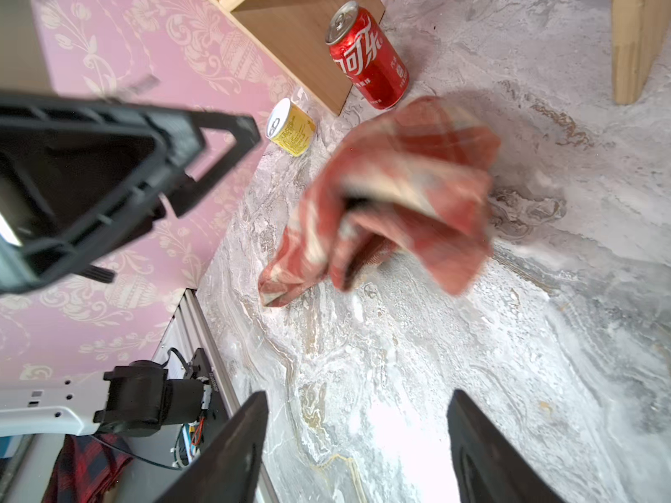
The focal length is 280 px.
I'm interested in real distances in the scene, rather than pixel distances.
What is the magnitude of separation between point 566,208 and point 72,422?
58.7 cm

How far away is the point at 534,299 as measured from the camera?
0.713 feet

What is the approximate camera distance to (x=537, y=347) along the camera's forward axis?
20.8cm

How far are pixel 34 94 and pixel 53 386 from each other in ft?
1.363

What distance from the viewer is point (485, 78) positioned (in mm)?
310

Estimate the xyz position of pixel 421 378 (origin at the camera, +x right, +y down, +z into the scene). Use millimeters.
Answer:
(82, 111, 263)

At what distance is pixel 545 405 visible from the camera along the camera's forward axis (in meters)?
0.195

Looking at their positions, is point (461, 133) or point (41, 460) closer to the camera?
point (461, 133)

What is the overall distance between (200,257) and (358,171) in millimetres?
650

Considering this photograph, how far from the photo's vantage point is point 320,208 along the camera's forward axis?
239mm

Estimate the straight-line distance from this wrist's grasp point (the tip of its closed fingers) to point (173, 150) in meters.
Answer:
0.124

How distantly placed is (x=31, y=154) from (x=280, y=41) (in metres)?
0.371

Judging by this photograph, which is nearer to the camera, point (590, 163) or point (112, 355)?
point (590, 163)

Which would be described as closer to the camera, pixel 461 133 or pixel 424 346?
pixel 461 133

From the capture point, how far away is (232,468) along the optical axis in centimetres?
7.3

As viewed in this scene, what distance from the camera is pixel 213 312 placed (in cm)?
60.4

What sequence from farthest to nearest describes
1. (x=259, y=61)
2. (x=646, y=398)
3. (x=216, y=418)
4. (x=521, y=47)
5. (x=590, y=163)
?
(x=259, y=61) → (x=216, y=418) → (x=521, y=47) → (x=590, y=163) → (x=646, y=398)

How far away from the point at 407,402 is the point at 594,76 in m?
0.321

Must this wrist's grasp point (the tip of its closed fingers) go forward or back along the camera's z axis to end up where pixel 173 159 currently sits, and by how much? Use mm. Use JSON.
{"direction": "forward", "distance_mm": 35}

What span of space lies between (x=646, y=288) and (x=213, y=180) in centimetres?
30.2

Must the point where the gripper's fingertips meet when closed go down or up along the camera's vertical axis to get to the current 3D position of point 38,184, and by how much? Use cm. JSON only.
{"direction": "up", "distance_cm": 7.5}

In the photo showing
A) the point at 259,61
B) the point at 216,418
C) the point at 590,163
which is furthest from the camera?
the point at 259,61

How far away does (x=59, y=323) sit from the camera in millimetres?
625

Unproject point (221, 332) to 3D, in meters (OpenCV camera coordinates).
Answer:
(-0.215, 0.143, 0.553)

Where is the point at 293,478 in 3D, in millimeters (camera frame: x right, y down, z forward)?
(-47, 244, 333)

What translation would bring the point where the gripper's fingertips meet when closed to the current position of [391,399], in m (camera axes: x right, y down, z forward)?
(0.049, 0.087, 0.181)

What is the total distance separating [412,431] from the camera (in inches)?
10.03
